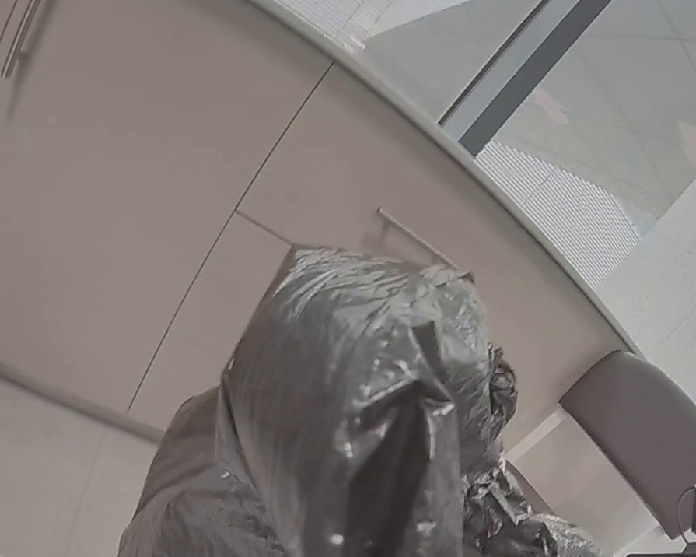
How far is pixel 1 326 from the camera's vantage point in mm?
529

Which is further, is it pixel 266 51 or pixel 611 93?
pixel 611 93

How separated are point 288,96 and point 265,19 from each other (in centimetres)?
9.1

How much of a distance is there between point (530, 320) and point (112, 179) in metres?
0.682

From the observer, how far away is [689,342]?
1003 mm

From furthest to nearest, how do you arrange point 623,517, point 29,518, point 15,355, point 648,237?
point 648,237
point 623,517
point 15,355
point 29,518

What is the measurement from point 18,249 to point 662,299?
1661mm

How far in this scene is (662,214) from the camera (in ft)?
4.030

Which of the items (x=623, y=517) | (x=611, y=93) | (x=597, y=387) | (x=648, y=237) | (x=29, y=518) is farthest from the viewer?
(x=648, y=237)

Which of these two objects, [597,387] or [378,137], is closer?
[378,137]

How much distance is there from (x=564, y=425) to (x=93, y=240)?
38.53 inches

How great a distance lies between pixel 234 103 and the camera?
1.495 ft

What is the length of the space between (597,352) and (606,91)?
31.09 inches

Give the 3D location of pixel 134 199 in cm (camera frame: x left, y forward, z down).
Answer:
(27.4, 48.8, -11.0)

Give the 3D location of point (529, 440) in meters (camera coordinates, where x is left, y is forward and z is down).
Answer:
(-0.394, 0.771, 0.336)

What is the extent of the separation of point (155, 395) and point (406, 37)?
984 mm

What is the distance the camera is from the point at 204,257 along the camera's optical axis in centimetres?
54.2

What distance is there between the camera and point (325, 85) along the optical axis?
46.1cm

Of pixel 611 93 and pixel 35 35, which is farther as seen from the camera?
pixel 611 93

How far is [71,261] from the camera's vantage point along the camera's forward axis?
508mm

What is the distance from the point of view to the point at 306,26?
0.423 m

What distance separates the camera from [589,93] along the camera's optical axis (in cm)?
101.7

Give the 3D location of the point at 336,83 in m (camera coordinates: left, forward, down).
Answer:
(0.013, 0.463, -0.231)
